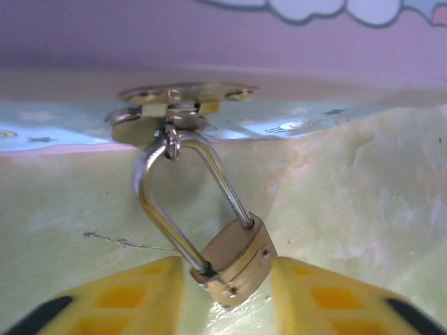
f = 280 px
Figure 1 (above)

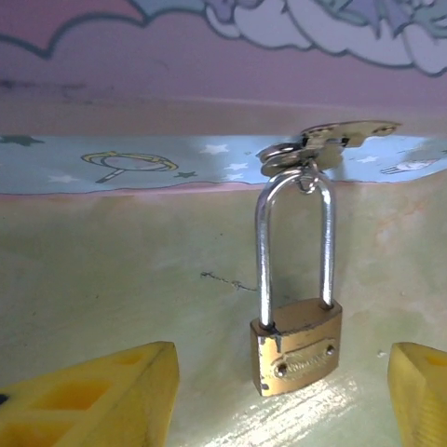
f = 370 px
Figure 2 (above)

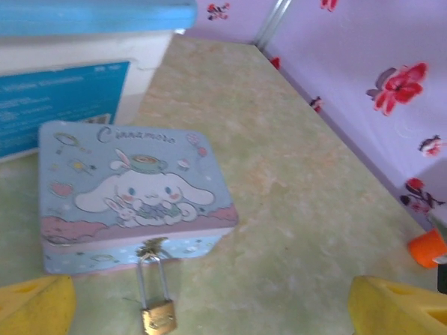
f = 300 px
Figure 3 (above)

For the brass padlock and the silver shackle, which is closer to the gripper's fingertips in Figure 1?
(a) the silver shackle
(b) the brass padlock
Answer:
(b)
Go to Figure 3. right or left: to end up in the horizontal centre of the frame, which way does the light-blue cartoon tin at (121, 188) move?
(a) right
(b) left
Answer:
(a)
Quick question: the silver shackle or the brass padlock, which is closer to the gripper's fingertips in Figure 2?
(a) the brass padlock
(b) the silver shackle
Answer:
(a)
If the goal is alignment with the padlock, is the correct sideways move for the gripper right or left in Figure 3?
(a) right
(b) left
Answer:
(b)
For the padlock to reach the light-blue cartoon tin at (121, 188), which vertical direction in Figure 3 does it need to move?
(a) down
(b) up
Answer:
(b)
